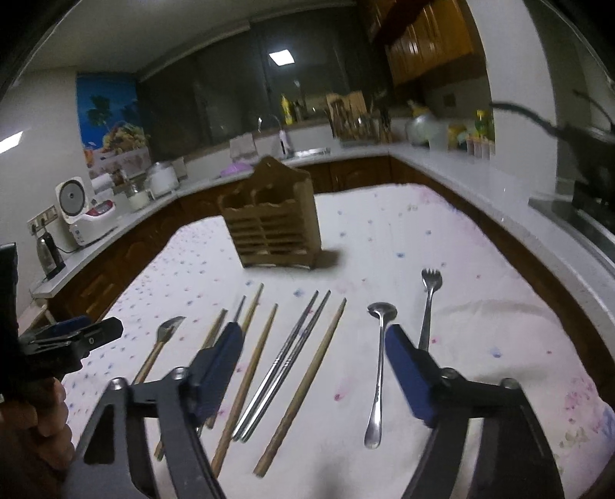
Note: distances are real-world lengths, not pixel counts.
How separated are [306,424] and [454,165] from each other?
0.868 m

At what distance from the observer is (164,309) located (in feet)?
1.169

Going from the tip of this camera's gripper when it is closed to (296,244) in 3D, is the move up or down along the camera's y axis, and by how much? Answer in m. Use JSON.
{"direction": "up", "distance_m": 0.067}

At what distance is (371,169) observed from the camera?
4.150 ft

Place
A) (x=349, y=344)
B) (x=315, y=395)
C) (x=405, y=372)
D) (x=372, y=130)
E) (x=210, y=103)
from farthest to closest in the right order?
(x=210, y=103) → (x=372, y=130) → (x=349, y=344) → (x=315, y=395) → (x=405, y=372)

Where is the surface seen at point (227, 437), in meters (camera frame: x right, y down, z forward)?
(-0.079, 0.161, 0.166)

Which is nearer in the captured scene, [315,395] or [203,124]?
[315,395]

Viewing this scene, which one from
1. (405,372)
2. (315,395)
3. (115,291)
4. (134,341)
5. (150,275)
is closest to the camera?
(405,372)

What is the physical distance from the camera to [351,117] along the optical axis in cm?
142.0

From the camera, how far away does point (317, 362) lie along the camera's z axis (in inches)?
9.10

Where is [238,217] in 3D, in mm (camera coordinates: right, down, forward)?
(-120, -76, 371)

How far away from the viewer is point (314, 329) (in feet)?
0.890

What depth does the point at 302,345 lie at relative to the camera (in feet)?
0.834

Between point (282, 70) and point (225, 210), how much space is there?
1.925 metres

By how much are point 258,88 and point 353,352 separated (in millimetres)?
2167

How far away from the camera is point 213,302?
1.160 feet

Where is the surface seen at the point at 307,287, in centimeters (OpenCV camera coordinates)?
(-0.7, 3.4, 34.4)

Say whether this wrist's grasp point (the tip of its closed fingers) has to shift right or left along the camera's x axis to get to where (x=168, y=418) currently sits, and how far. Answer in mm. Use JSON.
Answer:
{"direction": "left", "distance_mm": 42}

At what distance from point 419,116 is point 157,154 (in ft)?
7.879

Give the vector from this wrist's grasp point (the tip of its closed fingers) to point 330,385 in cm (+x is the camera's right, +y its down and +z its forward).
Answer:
(1.6, 8.0, 7.5)

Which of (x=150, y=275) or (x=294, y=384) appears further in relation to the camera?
(x=150, y=275)

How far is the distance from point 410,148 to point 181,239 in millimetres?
1205

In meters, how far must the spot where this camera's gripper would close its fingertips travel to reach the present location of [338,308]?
0.169

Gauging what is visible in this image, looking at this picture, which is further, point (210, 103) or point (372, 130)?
point (210, 103)

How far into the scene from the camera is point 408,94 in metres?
1.487

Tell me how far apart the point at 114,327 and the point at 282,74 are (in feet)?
7.101

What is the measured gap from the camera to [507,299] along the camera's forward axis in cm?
22.6
